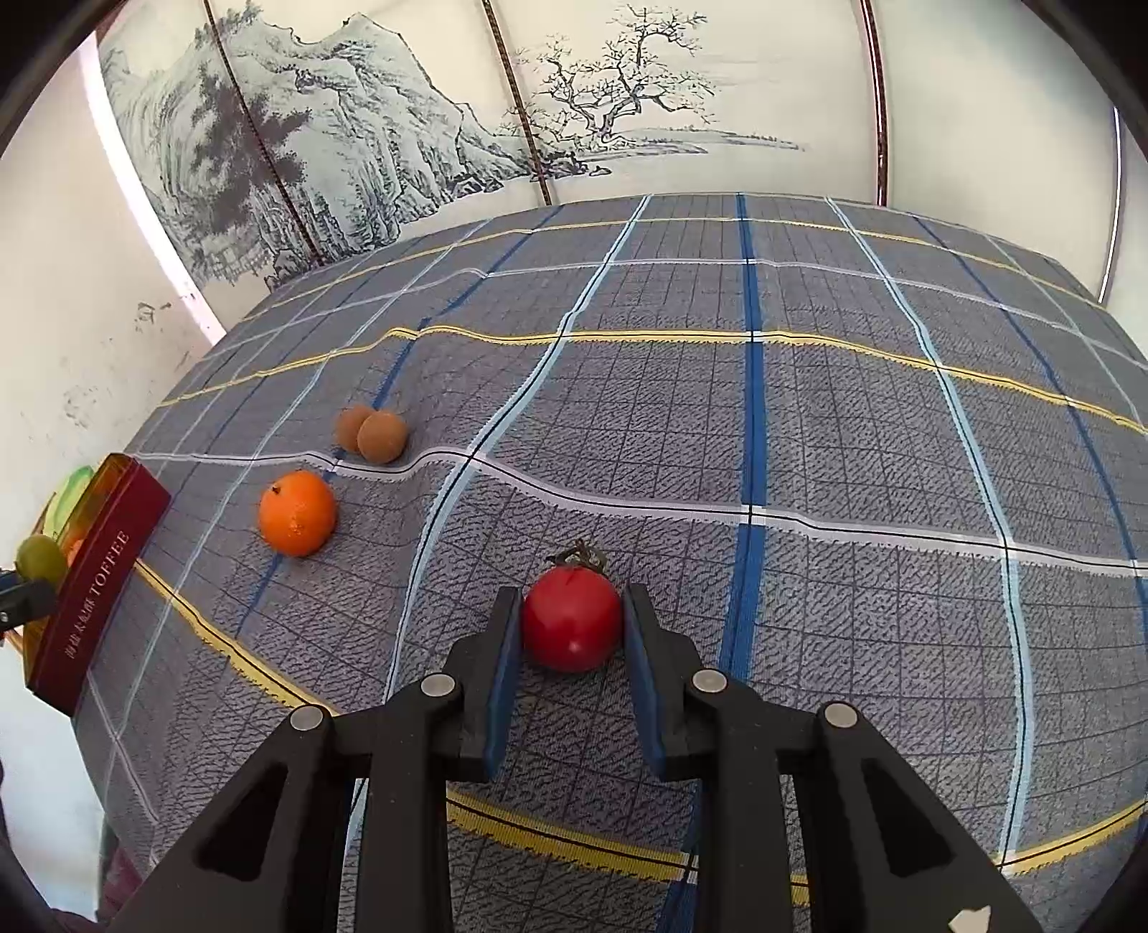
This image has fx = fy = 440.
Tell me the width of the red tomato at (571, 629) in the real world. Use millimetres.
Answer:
About 25 millimetres across.
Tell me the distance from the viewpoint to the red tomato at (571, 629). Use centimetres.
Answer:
Close to 10.6 centimetres.
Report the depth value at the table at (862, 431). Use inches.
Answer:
It's 5.8 inches away.
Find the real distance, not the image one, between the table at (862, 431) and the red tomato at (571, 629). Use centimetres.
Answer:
Approximately 13.7 centimetres.
